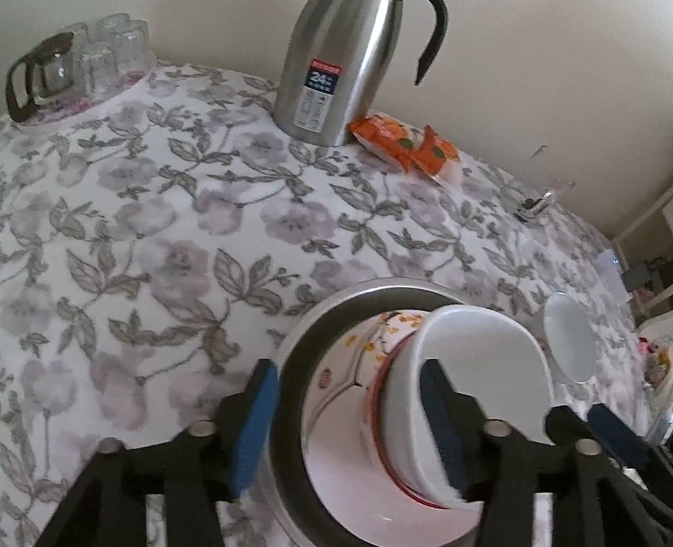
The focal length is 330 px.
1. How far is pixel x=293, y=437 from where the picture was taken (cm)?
17.4
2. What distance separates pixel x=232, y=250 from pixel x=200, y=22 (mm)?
441
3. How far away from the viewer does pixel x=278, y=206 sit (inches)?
13.1
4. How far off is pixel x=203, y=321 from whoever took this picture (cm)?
25.2
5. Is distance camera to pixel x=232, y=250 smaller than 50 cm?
Yes.
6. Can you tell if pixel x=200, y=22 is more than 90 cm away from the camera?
No.
